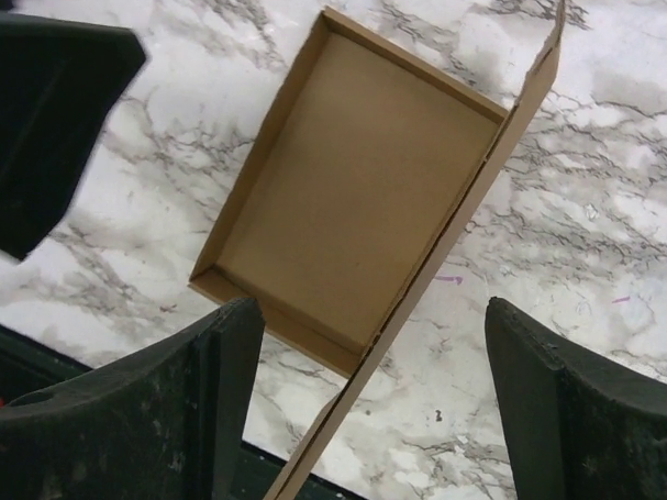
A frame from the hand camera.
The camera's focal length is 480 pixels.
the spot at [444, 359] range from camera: 13.5 inches
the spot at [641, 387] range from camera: 2.9 inches
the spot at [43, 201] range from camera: 6.4 inches
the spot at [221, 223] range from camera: 13.1 inches
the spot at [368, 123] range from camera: 12.5 inches
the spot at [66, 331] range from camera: 15.8 inches
